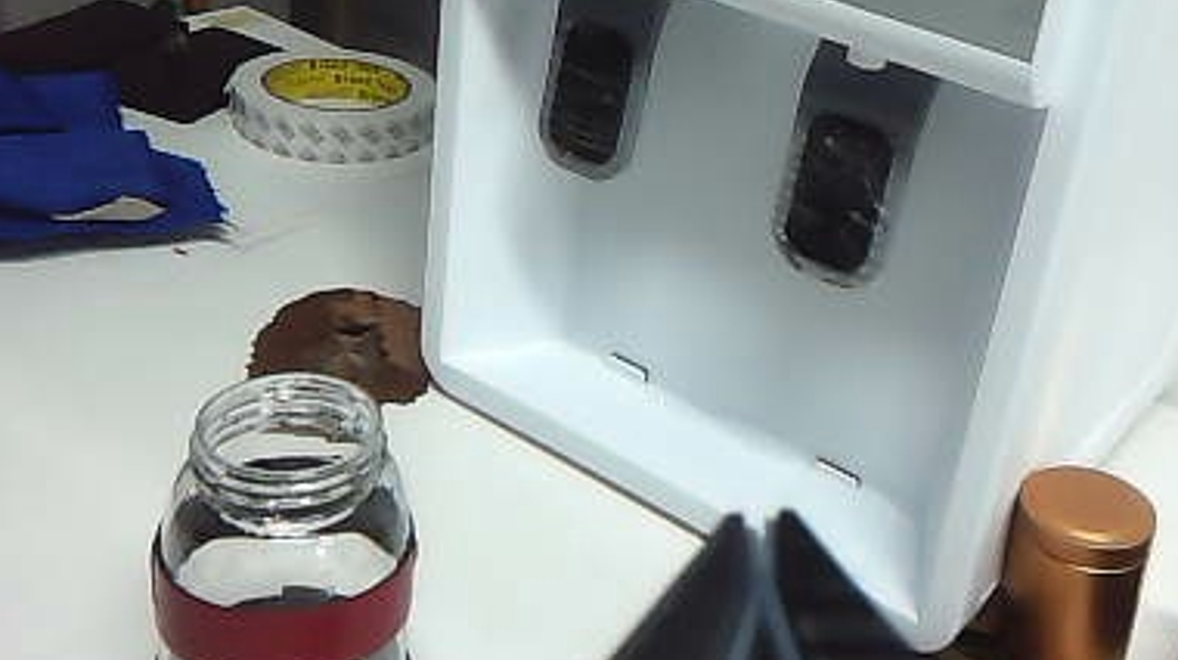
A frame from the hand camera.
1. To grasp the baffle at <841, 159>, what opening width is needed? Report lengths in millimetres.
31 millimetres.
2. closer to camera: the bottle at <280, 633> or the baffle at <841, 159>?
The bottle.
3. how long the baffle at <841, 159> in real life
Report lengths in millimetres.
51 millimetres.
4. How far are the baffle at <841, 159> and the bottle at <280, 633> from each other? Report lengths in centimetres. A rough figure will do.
21 centimetres.
